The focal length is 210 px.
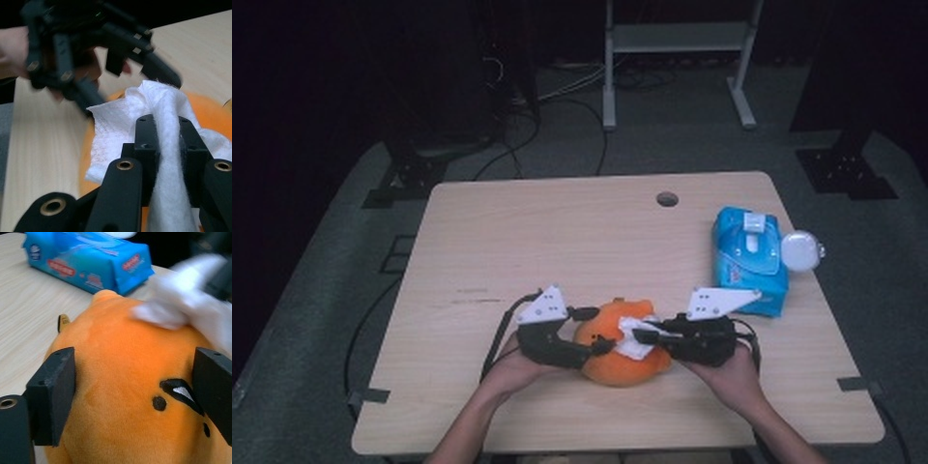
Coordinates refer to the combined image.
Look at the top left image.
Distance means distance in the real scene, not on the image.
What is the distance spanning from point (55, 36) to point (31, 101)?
8.20 inches

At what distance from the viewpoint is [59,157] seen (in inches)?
9.90

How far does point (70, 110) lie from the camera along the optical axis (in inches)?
12.61

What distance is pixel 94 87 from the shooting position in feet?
0.47

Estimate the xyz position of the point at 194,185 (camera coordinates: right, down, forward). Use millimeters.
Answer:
(27, 23, 68)

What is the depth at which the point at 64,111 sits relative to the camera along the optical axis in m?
0.32

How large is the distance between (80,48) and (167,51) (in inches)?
10.64

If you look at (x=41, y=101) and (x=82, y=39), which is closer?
(x=82, y=39)

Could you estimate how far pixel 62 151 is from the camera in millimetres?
259

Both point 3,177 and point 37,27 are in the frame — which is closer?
point 37,27

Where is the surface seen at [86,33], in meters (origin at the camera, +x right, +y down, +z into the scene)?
(-0.026, -0.073, 0.190)

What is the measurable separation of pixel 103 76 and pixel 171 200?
332 mm

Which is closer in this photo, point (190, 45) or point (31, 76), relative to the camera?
point (31, 76)

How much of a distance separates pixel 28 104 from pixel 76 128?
4.52 inches

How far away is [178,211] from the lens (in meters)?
0.06

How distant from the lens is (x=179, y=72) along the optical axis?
351mm

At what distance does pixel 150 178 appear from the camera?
7.0cm

